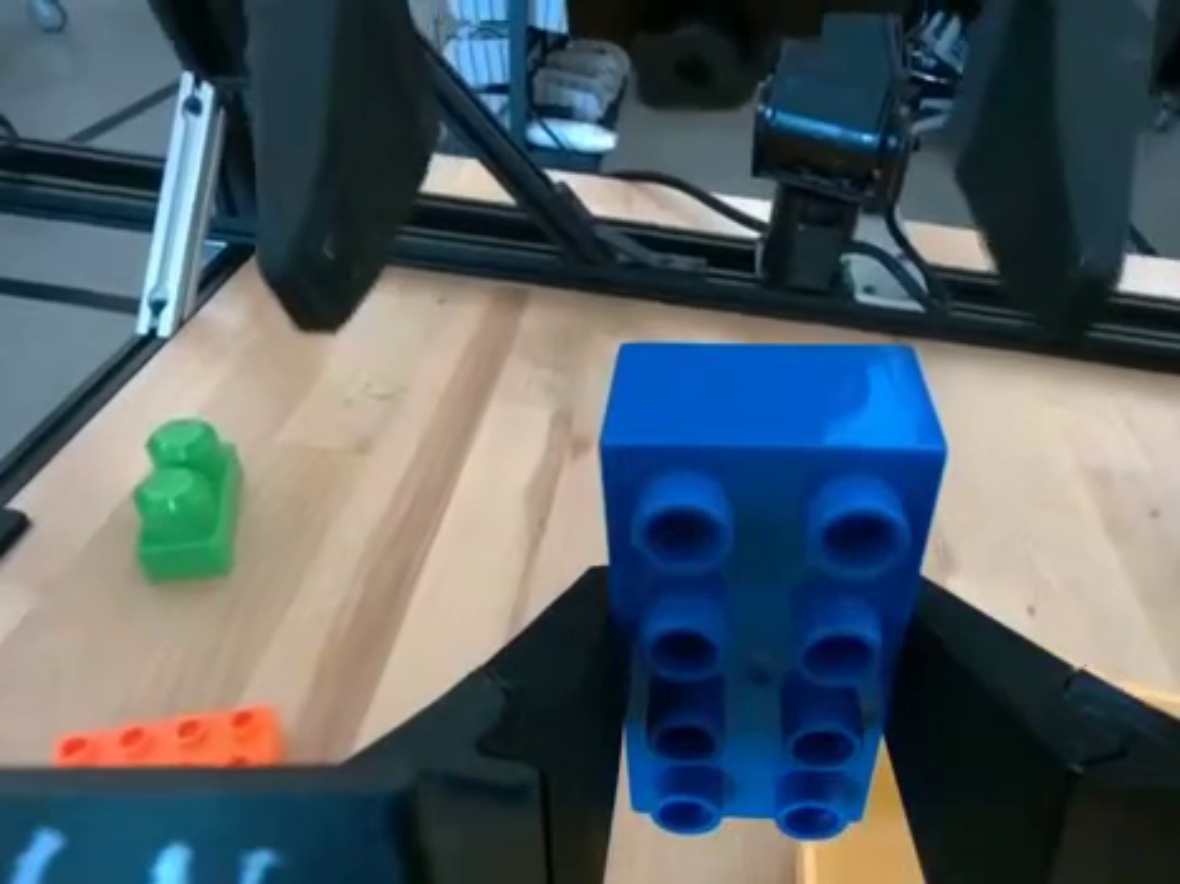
Input: Cutting a taut straight cable from the camera to each object, which object, the green block @ 185,496 or the blue block @ 774,443, gets the longer cable?
Output: the green block
Input: Would the orange block @ 231,736 sit on the left once the photo is rotated through 180 degrees?
Output: no
Input: If the robot grabbed at the view's centre and missed the blue block @ 774,443, which way should the next attempt move, right or left?
Output: right
Input: If two balls were rolled at equal speed straight from the camera, one to the blue block @ 774,443 and one to the orange block @ 231,736, which object would be hit later, the blue block @ 774,443 or the orange block @ 231,736?
Output: the orange block
Input: Splitting the picture with one vertical line so the green block @ 185,496 and the blue block @ 774,443 land on different sides, which side gets the green block @ 185,496: left or right?
Output: left
Input: To set a cup down right next to the green block @ 185,496, which side of the image should it go on, right or left?
Output: left
